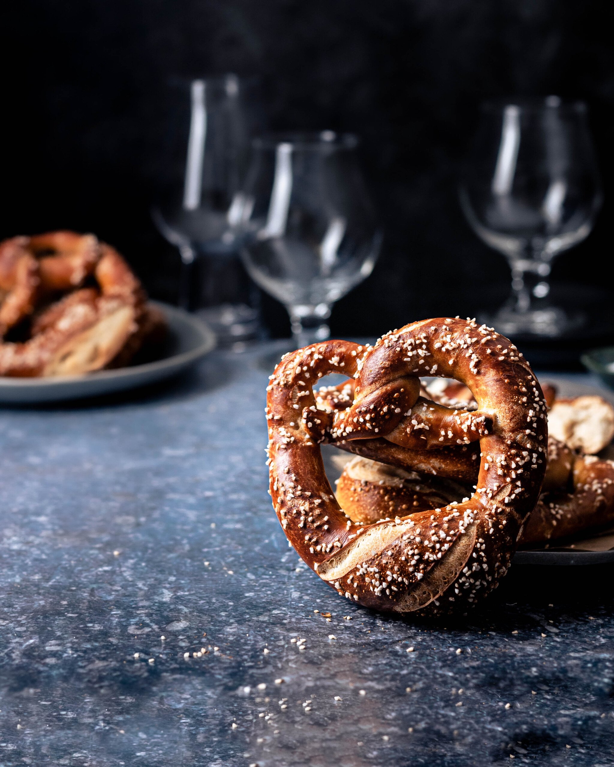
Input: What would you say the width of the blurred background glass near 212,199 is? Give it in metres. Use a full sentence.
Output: In reality, the blurred background glass near 212,199 is 0.064 meters wide.
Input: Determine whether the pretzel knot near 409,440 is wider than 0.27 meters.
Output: No.
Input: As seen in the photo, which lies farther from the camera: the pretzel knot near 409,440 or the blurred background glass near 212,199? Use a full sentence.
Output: Ranking the pretzel knot near 409,440 and the blurred background glass near 212,199 by depth, the farther comes out as the blurred background glass.
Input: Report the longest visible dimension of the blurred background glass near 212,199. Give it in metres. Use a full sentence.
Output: The object referred to as the blurred background glass near 212,199 is roughly 0.200 meters long.
